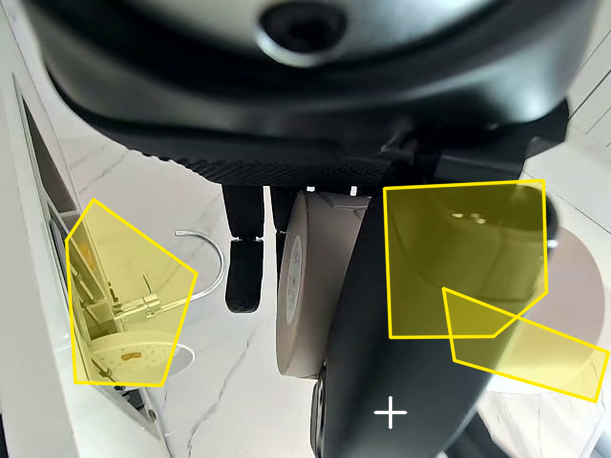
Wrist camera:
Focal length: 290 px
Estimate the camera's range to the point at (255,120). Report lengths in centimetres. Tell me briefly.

About 5.8 cm from the camera.

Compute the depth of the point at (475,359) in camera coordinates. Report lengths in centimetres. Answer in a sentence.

I'd say 6.2 cm.

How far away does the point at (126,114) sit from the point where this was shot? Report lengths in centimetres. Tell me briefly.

Estimated at 5.4 cm.

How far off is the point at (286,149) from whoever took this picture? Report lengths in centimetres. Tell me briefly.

Close to 6.5 cm.

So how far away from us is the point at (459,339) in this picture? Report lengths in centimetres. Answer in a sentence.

The point at (459,339) sits about 6.1 cm away.

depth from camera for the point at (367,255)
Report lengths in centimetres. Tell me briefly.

Roughly 7.5 cm.

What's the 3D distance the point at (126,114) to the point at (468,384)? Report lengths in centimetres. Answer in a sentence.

I'd say 8.9 cm.

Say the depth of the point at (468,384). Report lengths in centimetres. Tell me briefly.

Looks like 6.5 cm.

